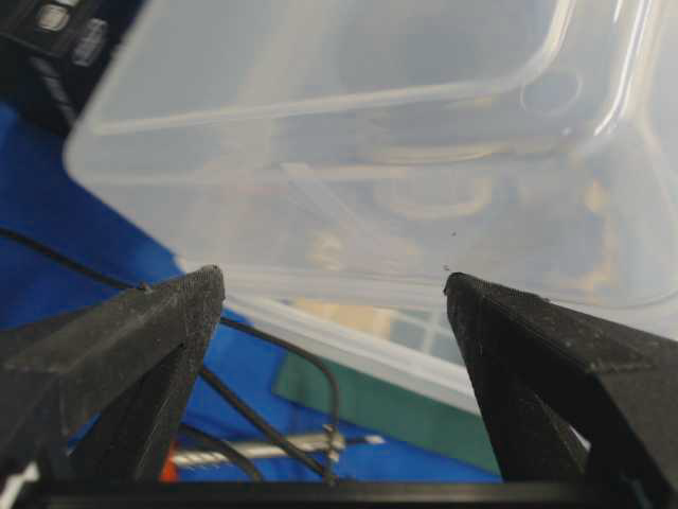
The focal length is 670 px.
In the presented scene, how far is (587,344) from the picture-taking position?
0.102m

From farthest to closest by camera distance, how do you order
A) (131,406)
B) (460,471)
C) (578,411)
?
1. (460,471)
2. (131,406)
3. (578,411)

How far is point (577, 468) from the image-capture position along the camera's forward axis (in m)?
0.117

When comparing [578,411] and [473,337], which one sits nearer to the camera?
[578,411]

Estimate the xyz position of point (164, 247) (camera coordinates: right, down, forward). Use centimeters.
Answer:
(-8.6, -0.2, 35.6)

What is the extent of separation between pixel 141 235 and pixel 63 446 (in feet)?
0.905

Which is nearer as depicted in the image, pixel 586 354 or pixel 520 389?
pixel 586 354

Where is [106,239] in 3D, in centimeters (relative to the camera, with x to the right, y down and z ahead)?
(-11.6, -0.6, 35.4)

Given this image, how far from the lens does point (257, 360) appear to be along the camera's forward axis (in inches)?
13.04

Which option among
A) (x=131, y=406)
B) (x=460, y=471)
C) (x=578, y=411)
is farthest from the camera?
(x=460, y=471)

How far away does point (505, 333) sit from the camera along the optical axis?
0.400 ft

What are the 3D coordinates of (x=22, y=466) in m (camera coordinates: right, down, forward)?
(-0.040, 0.028, 0.087)

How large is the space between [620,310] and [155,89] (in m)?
0.258

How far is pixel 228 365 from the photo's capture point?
1.084 feet

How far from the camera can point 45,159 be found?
37.4 centimetres

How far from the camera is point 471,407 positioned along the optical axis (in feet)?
1.002

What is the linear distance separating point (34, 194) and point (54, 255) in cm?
4.2

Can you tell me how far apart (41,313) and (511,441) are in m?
0.273

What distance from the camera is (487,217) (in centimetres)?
35.0

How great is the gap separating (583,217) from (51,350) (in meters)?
0.302

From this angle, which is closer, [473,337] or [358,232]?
[473,337]

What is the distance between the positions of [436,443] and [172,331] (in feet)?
0.704

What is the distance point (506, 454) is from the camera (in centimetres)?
12.6
